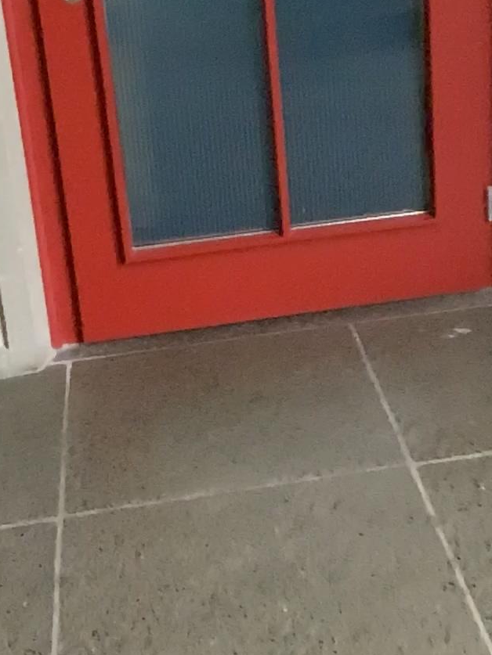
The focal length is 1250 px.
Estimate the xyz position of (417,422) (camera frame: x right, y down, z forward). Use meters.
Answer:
(0.36, 0.20, 2.68)

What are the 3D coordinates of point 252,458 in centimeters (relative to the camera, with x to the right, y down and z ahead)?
(2, 26, 261)

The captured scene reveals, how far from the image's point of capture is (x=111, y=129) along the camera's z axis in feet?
9.40

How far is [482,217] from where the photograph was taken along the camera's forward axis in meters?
3.10

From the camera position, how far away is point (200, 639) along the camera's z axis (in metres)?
2.14

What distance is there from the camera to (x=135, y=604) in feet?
7.31

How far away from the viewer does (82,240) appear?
9.82ft

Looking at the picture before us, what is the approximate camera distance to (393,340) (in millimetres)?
3007

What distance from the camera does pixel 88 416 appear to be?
9.21ft

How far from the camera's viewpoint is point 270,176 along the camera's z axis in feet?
9.79

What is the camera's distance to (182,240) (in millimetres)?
3034
